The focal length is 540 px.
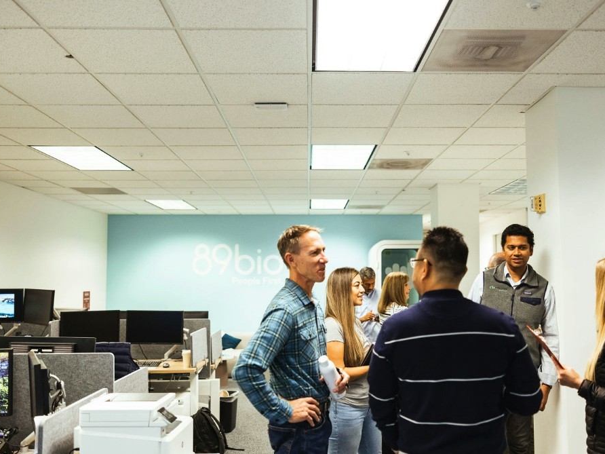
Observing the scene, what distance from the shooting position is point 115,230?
32.8 feet

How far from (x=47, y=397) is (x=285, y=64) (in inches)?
77.5

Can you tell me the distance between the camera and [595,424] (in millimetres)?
1957

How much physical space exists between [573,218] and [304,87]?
1800mm

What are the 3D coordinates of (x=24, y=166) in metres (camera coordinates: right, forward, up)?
(-2.91, 5.76, 0.63)

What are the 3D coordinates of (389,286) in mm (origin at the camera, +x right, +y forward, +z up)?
(630, 3883, -426)

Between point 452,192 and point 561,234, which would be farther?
point 452,192

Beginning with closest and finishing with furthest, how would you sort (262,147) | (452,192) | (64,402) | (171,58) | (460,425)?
(460,425) → (64,402) → (171,58) → (262,147) → (452,192)

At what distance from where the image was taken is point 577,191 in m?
3.20

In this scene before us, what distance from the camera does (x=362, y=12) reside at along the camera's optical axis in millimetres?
2385

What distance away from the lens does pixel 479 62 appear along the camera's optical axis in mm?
2864

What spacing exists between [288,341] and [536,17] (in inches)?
71.1

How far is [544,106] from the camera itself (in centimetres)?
341

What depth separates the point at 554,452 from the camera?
3.23 metres

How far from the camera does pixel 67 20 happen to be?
2.47 m

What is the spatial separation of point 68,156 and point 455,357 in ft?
15.8

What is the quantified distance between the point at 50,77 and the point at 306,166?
293 cm

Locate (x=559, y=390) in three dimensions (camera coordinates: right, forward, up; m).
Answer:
(1.53, 3.17, -0.97)

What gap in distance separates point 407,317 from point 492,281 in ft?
5.76

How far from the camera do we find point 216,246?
995 centimetres

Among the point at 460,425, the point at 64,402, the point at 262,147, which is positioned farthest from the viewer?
the point at 262,147

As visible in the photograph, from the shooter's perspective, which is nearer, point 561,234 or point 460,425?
point 460,425

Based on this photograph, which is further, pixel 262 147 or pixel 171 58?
pixel 262 147
